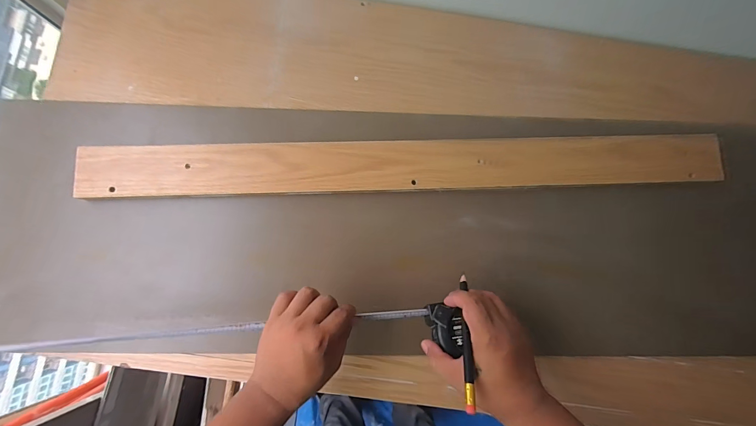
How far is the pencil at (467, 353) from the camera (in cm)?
35.4
